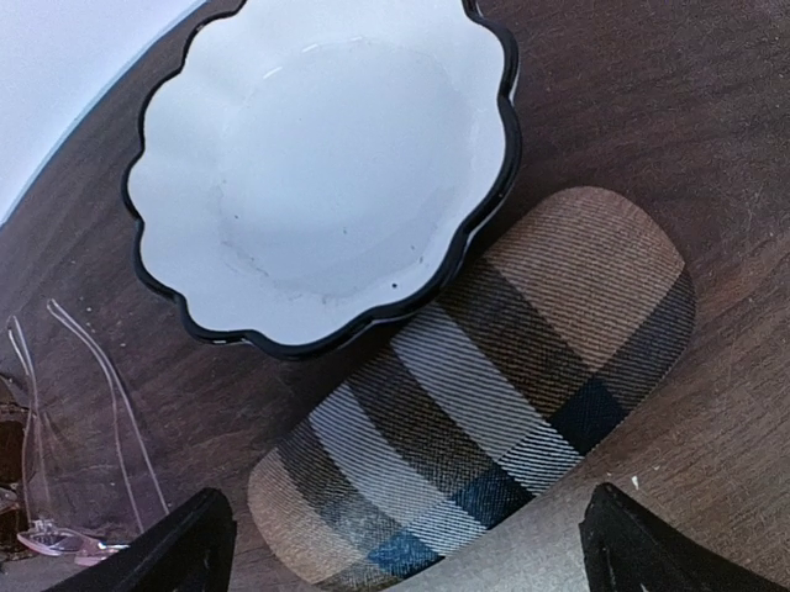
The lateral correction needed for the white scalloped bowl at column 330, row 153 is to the left.
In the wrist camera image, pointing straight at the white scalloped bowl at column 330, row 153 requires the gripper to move up.
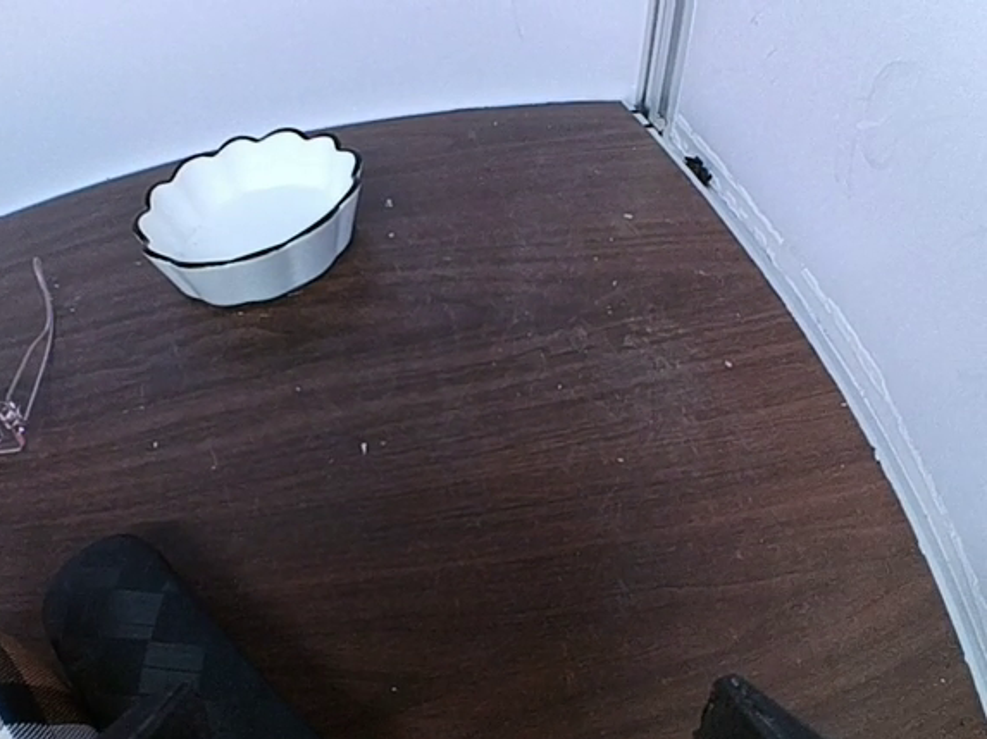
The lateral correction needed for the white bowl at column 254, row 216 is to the left.
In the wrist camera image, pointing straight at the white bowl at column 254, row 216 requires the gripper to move up.
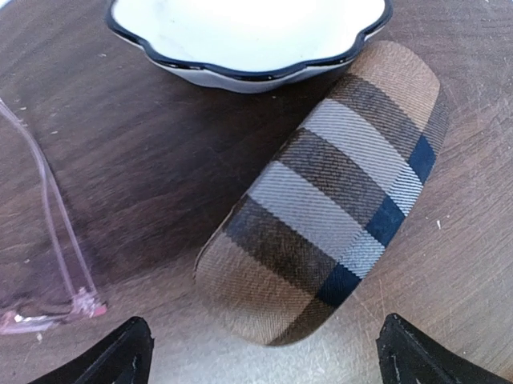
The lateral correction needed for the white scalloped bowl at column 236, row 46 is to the left.
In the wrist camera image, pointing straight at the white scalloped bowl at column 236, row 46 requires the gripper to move up.
